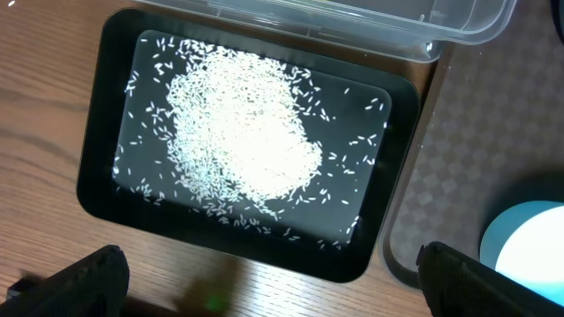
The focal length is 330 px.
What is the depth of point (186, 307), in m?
0.346
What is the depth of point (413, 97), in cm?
28.9
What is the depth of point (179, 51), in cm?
30.4
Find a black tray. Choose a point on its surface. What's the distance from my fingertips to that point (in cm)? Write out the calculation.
Where the fingertips would meet: at (266, 261), depth ≈ 9.5 cm
Black tray: at (335, 264), depth ≈ 31.3 cm
Ahead = object depth - fingertip depth = 31.3 - 9.5 = 21.8 cm
Right of the fingertips ≈ 6.4 cm
Down from the fingertips ≈ 8.0 cm
Distance = sqrt(ahead^2 + right^2 + down^2) = sqrt(21.8^2 + 6.4^2 + 8.0^2) = 24.1 cm
